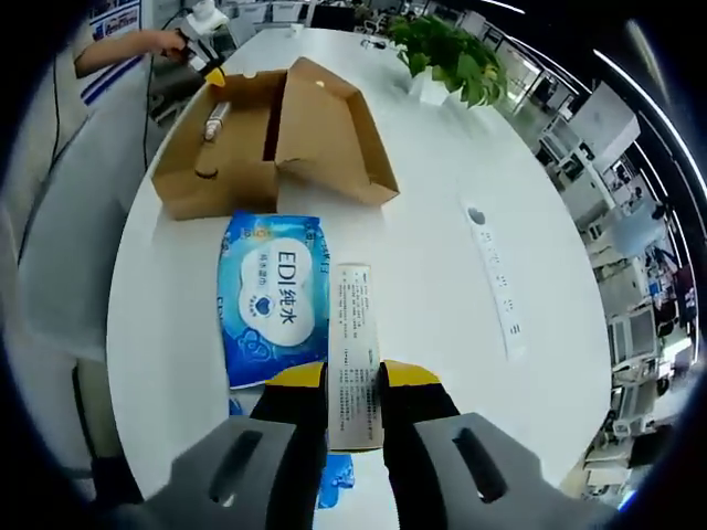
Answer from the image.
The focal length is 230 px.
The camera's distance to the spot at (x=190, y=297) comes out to 219 millimetres.
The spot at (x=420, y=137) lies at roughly 449 millimetres from the camera.
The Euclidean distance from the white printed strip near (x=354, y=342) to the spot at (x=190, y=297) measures 214 millimetres.
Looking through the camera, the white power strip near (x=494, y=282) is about 327 millimetres away.
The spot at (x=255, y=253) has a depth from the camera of 222 millimetres.
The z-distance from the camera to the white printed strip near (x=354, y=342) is 120 millimetres.
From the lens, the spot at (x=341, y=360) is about 114 millimetres away.
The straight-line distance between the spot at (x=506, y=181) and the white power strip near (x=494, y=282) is 322 millimetres.
